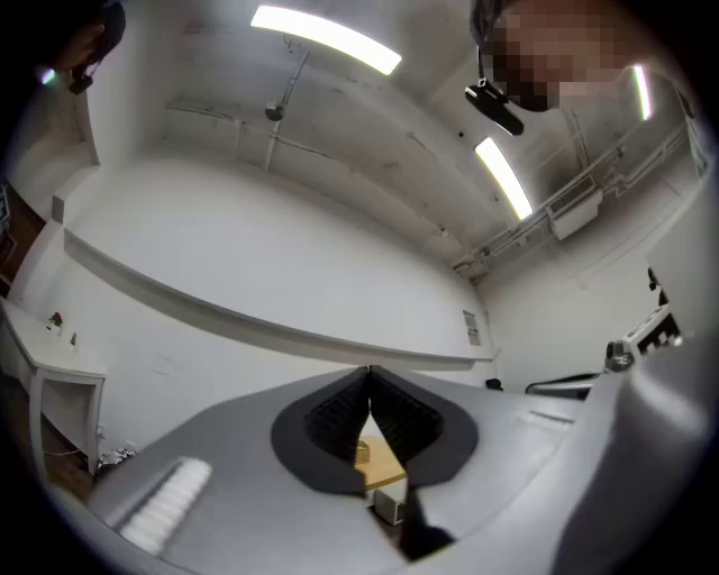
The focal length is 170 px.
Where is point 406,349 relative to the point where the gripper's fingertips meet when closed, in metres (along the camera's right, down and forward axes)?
(0.390, 0.524, 1.372)

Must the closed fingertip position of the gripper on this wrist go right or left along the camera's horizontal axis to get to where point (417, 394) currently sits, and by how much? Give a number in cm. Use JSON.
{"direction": "right", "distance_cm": 1.8}

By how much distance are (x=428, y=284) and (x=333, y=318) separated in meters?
1.480

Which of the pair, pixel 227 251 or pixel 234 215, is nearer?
pixel 227 251

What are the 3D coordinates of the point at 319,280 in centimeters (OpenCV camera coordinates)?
(-34.9, -5.9, 133.4)

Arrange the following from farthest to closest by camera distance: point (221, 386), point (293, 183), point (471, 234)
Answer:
point (471, 234) > point (293, 183) > point (221, 386)

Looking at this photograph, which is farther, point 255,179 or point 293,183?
point 293,183

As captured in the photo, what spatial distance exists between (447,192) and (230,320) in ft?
8.872

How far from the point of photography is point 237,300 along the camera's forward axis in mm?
930

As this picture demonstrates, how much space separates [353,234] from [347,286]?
2.278 ft

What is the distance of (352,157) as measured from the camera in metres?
1.671

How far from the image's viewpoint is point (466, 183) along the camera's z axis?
5.866 ft

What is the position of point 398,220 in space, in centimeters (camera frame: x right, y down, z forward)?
(47.6, -90.4, 216.5)

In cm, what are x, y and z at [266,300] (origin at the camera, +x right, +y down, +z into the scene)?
(-64.2, 8.7, 103.8)

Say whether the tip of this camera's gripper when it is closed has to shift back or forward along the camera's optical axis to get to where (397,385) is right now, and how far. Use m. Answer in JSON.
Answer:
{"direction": "back", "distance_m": 0.028}

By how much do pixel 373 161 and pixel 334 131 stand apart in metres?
0.550

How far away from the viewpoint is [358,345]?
1322mm

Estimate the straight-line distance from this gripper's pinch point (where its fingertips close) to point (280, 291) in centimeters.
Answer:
116.7

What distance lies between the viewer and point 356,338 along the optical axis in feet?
4.176

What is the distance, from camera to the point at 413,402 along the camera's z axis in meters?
0.069

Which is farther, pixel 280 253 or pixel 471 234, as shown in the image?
pixel 471 234

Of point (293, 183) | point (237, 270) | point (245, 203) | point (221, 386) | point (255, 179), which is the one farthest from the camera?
point (293, 183)

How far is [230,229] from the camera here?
1085 millimetres

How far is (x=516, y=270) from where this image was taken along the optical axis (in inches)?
102.34

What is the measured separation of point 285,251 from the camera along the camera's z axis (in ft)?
4.203

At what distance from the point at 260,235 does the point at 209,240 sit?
15.37 inches

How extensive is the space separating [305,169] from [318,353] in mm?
1903
